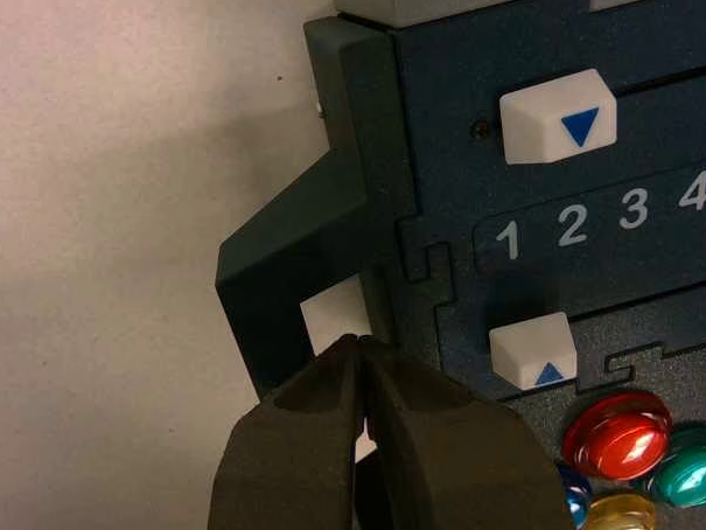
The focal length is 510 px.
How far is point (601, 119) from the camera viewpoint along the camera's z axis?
0.302 ft

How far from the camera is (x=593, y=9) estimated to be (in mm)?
92

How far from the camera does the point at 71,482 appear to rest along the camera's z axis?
24.8 centimetres

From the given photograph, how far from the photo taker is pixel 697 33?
0.098 m

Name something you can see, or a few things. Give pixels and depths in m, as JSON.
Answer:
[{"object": "handle", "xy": [289, 272], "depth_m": 0.109}]

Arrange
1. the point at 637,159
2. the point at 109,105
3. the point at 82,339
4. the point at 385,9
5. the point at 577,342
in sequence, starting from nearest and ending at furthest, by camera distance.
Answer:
the point at 385,9 → the point at 637,159 → the point at 577,342 → the point at 109,105 → the point at 82,339

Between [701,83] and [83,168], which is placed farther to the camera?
[83,168]

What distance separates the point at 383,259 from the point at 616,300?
0.206ft

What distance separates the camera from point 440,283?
116 millimetres

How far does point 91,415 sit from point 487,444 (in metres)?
0.211

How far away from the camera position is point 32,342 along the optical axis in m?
0.204

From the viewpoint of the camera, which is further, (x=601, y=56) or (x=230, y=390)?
(x=230, y=390)

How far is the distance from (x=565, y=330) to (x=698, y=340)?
0.165 ft

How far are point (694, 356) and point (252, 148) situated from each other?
0.500 feet

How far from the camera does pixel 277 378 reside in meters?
0.122

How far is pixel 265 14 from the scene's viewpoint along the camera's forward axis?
0.160 metres

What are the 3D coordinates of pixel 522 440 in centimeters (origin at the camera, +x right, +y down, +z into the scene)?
(2.6, 2.7, 7.8)

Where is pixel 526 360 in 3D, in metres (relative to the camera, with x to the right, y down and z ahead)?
(0.039, 0.022, 0.117)
